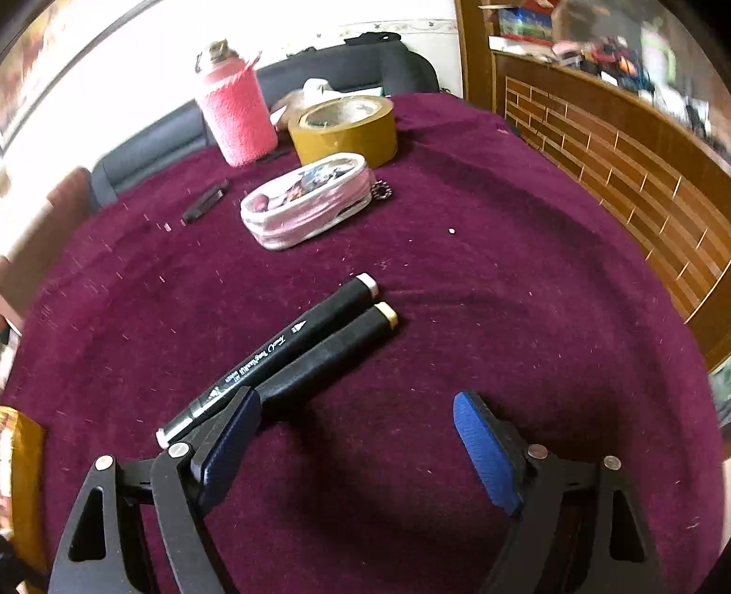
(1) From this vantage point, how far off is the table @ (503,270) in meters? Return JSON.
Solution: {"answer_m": 0.157}
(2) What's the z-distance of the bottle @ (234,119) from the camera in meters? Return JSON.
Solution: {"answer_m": 0.273}
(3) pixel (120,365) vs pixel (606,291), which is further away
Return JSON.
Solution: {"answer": "pixel (120,365)"}
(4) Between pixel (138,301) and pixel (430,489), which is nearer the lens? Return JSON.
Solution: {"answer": "pixel (430,489)"}
